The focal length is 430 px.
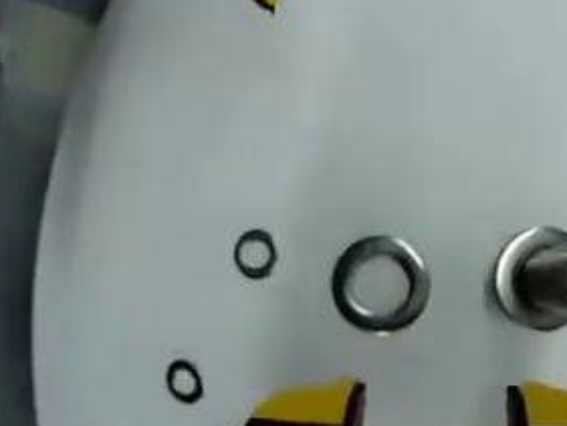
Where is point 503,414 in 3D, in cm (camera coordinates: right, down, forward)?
(7.5, 7.6, 12.9)

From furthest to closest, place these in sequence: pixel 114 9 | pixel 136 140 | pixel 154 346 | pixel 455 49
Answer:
pixel 114 9
pixel 136 140
pixel 154 346
pixel 455 49

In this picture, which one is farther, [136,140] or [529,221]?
[136,140]

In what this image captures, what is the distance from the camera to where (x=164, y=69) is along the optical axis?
0.204 meters

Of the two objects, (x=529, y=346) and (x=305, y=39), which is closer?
(x=529, y=346)

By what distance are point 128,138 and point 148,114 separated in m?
0.016

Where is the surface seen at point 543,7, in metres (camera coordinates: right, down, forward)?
(0.109, -0.094, 0.148)

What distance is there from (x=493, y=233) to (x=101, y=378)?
0.624 ft

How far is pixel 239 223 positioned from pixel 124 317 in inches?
2.92

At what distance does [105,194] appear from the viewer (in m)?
0.202

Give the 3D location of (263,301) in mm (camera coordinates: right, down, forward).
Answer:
(-9, 34, 166)

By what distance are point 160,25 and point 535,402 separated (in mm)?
233

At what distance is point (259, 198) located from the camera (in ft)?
0.569

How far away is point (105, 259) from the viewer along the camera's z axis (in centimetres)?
19.6

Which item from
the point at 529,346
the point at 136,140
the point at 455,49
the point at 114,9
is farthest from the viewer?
the point at 114,9

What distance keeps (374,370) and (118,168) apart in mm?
149

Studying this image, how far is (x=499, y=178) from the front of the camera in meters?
0.144

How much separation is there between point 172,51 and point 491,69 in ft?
0.502

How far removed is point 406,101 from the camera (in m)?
0.160

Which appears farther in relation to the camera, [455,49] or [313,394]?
[455,49]

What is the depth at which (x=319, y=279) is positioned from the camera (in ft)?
0.525

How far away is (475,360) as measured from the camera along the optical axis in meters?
0.136

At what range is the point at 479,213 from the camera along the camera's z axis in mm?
145
